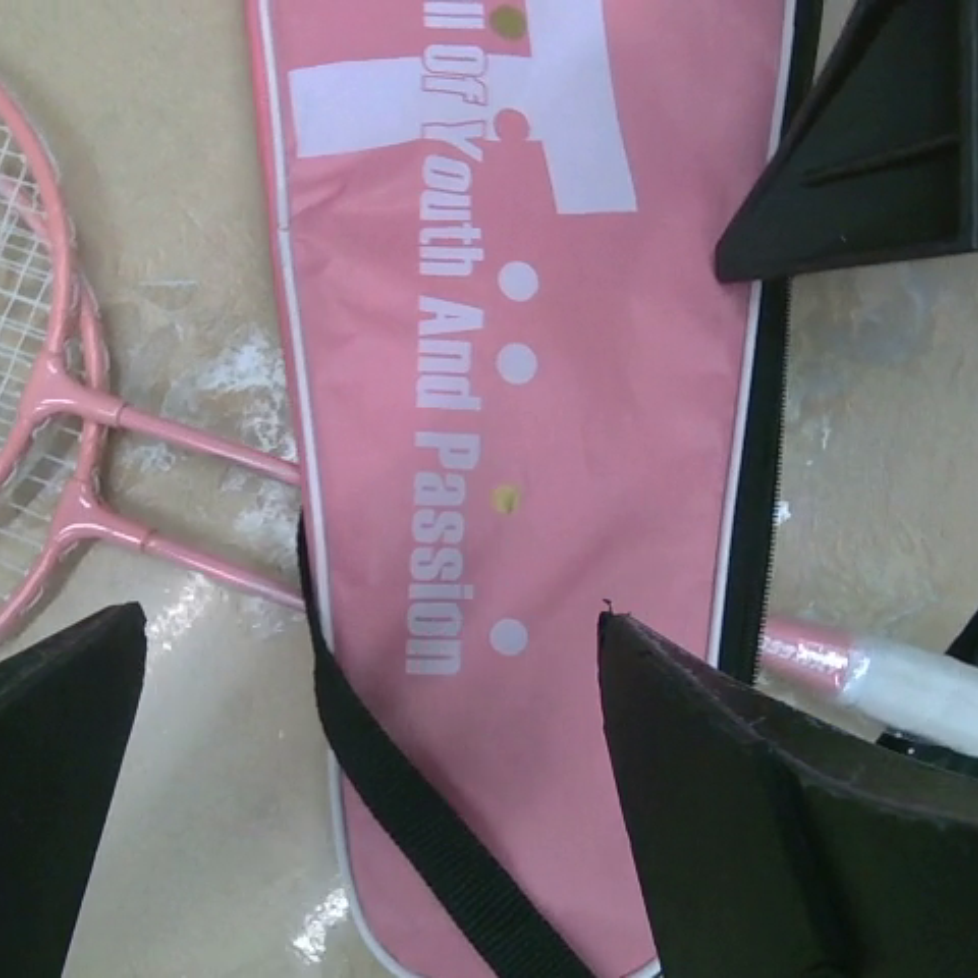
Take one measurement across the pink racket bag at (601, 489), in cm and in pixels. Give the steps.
Actual size ≈ 13.4 cm
Endpoints: (304, 489), (773, 489)
Size in pixels = 773 - 304 = 469 px
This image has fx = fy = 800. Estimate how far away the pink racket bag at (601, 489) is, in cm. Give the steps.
Distance = focal length · actual size / size in pixels = 800 · 13.4 / 469 = 22.9 cm
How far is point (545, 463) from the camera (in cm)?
22.4
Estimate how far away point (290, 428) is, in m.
0.262
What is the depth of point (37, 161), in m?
0.242
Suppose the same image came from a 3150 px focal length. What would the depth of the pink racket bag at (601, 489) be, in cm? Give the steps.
Distance = focal length · actual size / size in pixels = 3150 · 13.4 / 469 = 90.0 cm
